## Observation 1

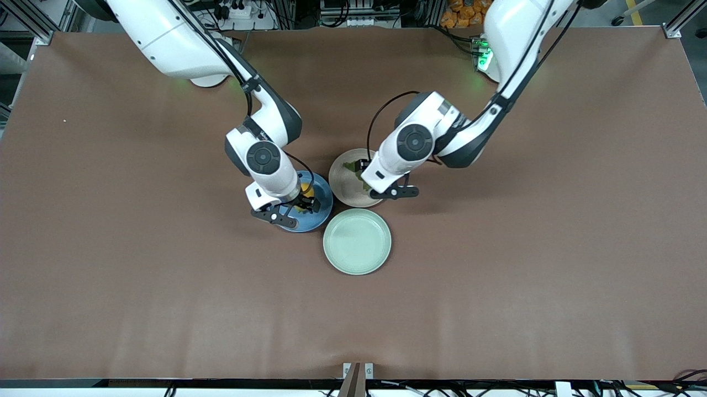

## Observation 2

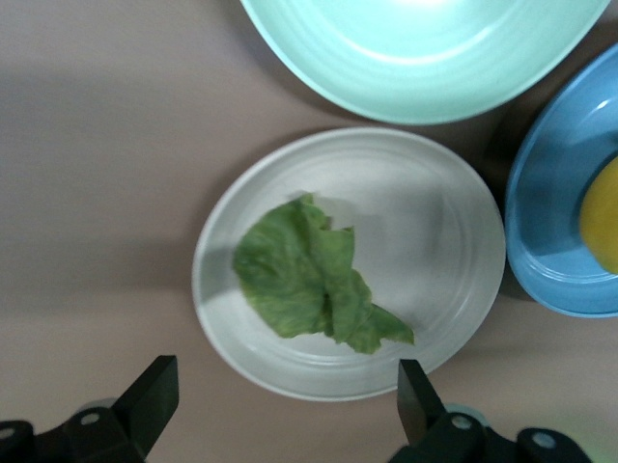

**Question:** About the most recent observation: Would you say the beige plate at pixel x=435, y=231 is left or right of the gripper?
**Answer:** right

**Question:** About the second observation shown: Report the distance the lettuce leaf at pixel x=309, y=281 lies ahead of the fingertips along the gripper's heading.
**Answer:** approx. 7 cm

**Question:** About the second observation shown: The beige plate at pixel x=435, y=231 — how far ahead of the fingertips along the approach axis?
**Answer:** approx. 9 cm

